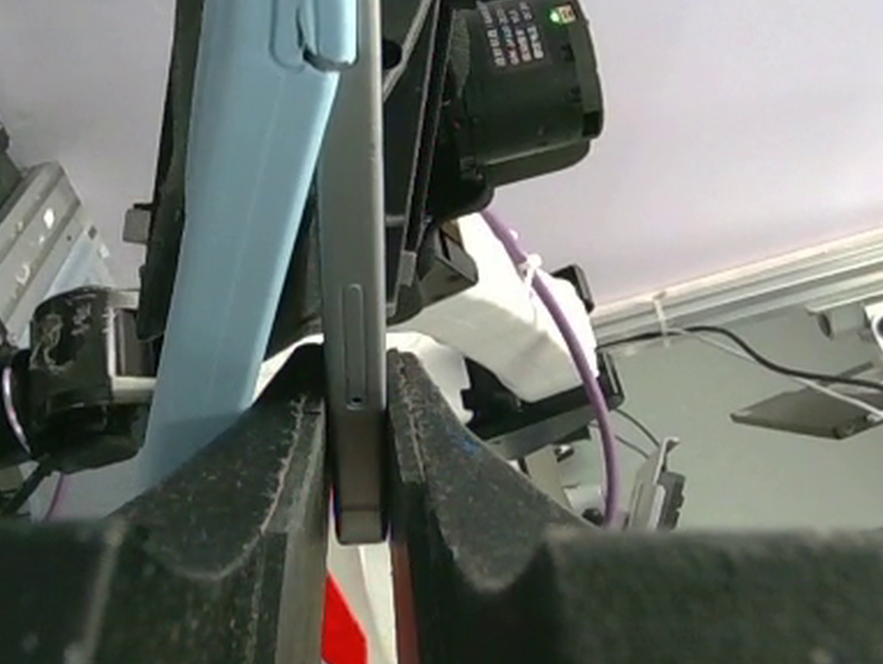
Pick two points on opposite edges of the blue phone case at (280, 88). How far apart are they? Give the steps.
True size: about 1.6 cm
Edges: (196, 79), (334, 94)
Apparent size = sqrt((334 - 196)^2 + (94 - 79)^2) = 139 px
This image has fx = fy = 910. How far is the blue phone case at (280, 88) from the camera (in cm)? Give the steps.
Depth = focal length * true size / apparent size = 910 * 1.6 / 139 = 10.5 cm
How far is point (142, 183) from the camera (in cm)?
75.6
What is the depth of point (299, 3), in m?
0.096
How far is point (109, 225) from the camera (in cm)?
78.1
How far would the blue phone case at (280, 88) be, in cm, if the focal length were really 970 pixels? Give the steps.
Depth = focal length * true size / apparent size = 970 * 1.6 / 139 = 11.2 cm
